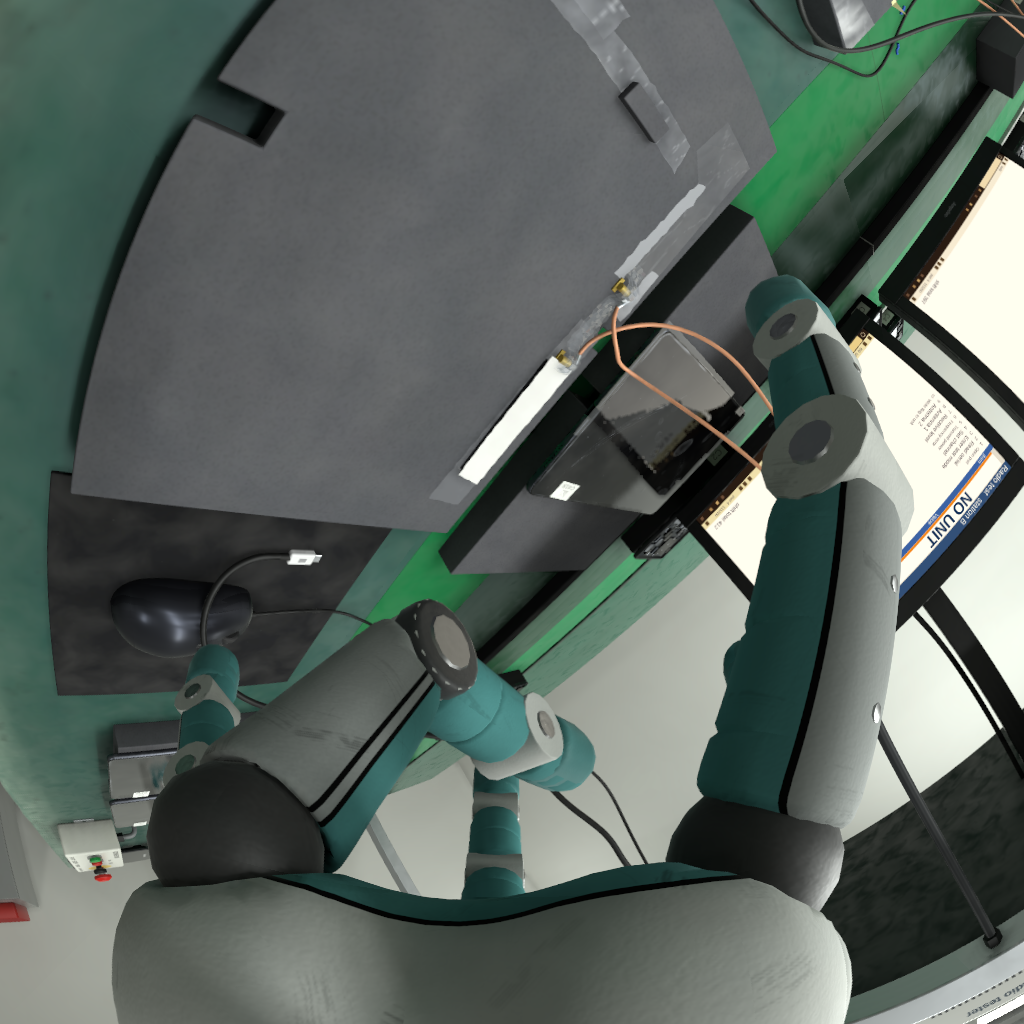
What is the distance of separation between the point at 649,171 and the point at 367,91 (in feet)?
0.502

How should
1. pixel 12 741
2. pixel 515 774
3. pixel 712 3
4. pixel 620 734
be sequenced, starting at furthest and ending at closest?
pixel 620 734, pixel 12 741, pixel 712 3, pixel 515 774

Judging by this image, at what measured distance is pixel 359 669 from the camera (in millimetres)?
62

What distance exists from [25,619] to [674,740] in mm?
2339

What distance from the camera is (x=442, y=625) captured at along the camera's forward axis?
8.3 cm

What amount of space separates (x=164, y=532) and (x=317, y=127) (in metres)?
0.239

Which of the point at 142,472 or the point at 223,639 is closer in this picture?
the point at 142,472

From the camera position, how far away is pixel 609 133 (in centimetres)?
18.1

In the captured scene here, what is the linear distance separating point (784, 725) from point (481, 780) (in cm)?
15.8

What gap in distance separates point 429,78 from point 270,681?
0.517m

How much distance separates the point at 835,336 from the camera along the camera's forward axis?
0.232ft

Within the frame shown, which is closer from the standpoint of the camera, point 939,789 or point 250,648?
point 250,648

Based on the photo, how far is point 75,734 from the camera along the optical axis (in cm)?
32.8

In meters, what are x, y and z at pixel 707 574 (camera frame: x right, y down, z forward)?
(0.859, 0.275, 2.030)

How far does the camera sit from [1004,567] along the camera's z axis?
1202mm

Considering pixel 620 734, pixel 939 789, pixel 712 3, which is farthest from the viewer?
pixel 620 734

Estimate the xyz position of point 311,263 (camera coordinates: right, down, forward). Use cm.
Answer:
(-8.0, -9.9, 16.8)

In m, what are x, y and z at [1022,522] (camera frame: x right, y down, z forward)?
(1.976, 0.041, 1.159)

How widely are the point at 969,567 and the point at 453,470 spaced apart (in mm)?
2074

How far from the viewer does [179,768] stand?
0.301ft

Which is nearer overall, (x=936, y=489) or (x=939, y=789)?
(x=936, y=489)

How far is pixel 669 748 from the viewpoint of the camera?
6.691ft

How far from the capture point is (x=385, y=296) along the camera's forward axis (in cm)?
19.9
